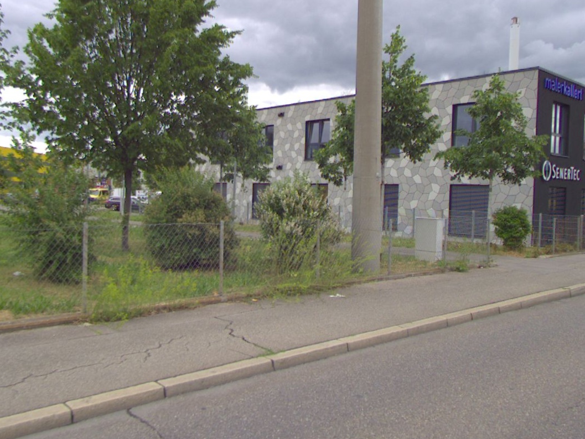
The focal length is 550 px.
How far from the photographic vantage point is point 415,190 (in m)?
29.5

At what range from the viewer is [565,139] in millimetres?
27984

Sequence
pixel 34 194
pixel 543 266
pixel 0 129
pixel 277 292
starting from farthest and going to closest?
pixel 543 266
pixel 0 129
pixel 34 194
pixel 277 292

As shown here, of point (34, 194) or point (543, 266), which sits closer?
point (34, 194)

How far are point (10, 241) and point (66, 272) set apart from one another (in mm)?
947

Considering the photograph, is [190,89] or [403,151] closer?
[403,151]

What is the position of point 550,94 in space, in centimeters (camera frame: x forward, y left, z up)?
(2567, -1141, 537)

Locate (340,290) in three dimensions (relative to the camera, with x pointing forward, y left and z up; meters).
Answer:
(8.75, -0.73, -1.07)

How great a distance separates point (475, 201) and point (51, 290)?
23.0 meters

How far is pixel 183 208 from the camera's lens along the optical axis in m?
10.7

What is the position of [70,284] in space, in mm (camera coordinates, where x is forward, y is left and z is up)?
(8288, 3477, -986)

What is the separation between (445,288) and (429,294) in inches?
36.2

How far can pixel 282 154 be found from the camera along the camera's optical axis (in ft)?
120

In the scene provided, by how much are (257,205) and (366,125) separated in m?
2.70

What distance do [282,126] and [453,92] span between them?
12.1 m

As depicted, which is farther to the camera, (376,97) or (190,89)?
(190,89)

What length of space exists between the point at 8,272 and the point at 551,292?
9139 millimetres

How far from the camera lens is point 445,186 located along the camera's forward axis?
92.7ft

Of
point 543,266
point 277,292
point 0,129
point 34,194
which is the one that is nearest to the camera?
point 277,292

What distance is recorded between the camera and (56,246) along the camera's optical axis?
8127mm

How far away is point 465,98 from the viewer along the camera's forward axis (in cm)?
2742

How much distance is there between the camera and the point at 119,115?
43.3 feet

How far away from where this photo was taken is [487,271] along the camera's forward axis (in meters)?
12.0
